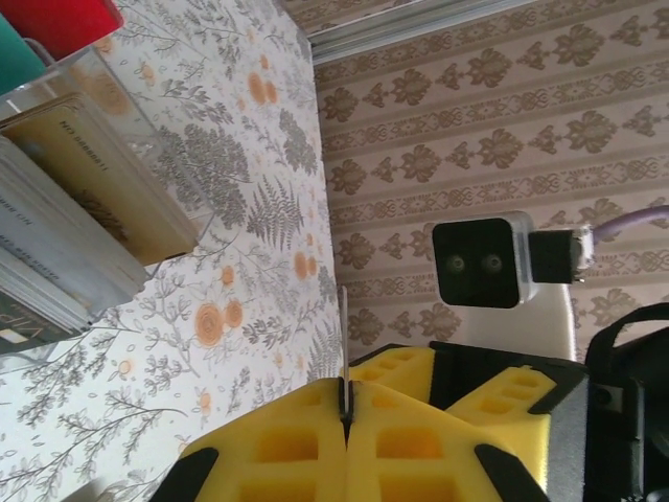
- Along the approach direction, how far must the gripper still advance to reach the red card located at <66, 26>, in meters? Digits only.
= 0.113
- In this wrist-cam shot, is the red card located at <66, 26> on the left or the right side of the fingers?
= left
